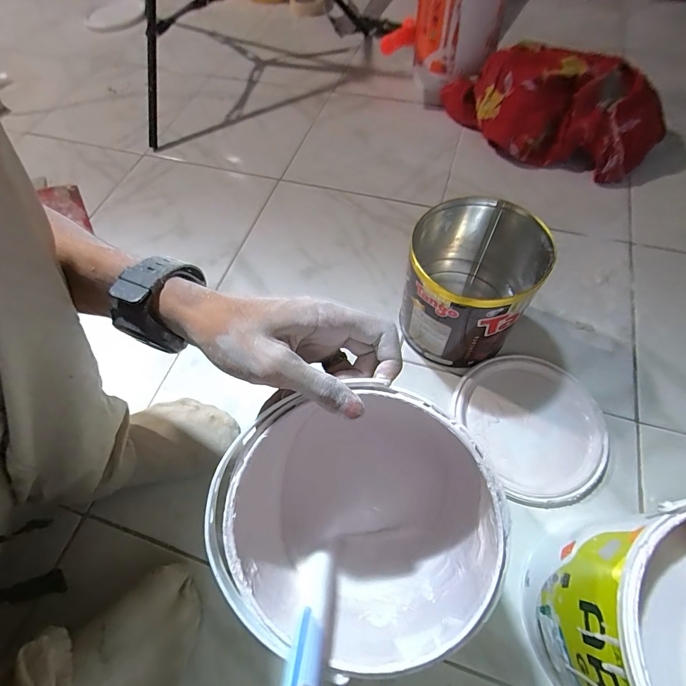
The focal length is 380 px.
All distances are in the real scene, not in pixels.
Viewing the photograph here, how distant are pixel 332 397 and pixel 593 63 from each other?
31.12 inches

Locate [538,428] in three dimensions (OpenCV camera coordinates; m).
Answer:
(0.237, 0.104, 0.458)

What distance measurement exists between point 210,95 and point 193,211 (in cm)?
40.6

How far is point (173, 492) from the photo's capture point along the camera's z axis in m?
0.43

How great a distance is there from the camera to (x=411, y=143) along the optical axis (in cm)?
75.1

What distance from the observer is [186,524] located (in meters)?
0.43

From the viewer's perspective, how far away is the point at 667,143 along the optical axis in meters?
0.71

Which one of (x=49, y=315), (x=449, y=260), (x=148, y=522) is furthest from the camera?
(x=449, y=260)

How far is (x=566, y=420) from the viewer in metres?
0.46

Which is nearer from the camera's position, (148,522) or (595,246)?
(148,522)

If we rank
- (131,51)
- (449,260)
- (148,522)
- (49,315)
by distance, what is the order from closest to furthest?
(49,315) < (148,522) < (449,260) < (131,51)

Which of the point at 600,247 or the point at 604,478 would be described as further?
the point at 600,247

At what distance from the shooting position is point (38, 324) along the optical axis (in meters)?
0.22

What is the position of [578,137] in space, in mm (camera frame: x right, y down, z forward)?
(410, -358, 657)

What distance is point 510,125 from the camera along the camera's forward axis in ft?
2.22

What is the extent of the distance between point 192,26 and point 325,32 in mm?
389

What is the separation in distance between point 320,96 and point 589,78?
1.714 feet

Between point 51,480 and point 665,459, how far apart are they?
26.24 inches

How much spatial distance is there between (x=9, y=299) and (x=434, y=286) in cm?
33.0

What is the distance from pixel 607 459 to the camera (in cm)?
44.3

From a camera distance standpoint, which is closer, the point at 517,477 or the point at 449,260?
the point at 517,477

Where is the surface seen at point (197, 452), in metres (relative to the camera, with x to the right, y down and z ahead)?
(-0.169, 0.128, 0.439)

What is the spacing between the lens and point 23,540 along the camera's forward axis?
0.43m
